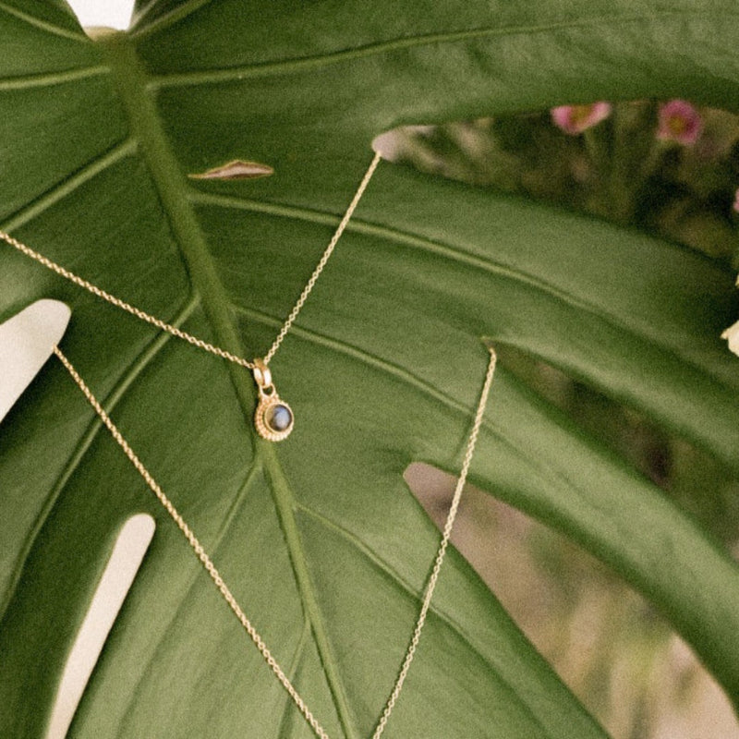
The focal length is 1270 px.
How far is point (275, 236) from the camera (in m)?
0.286
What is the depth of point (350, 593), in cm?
27.9
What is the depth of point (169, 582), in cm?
27.3
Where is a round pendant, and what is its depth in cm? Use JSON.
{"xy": [273, 418], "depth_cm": 27.4}
